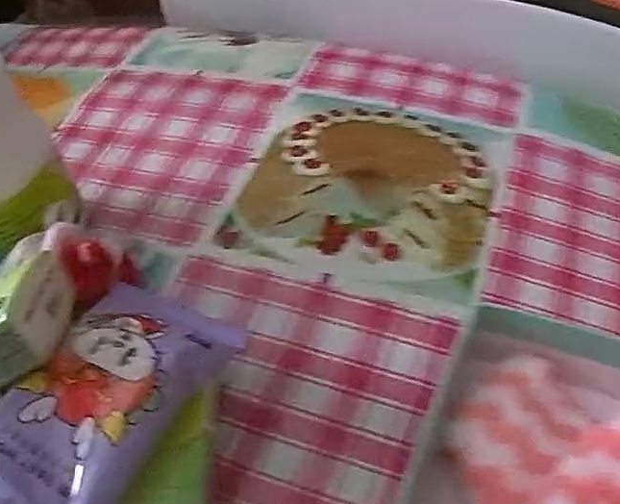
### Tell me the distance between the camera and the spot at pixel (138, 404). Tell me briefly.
Depth: 15.8 cm.

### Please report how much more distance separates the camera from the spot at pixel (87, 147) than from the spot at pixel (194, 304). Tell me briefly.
Roughly 7.5 cm farther from the camera.

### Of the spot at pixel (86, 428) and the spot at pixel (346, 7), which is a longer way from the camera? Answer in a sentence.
I think the spot at pixel (346, 7).

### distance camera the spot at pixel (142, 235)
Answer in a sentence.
The depth is 26.6 cm.

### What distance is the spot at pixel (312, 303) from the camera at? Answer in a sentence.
The depth is 23.4 cm.

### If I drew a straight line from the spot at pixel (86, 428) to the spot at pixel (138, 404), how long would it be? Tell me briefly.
Roughly 1.7 cm in a straight line.

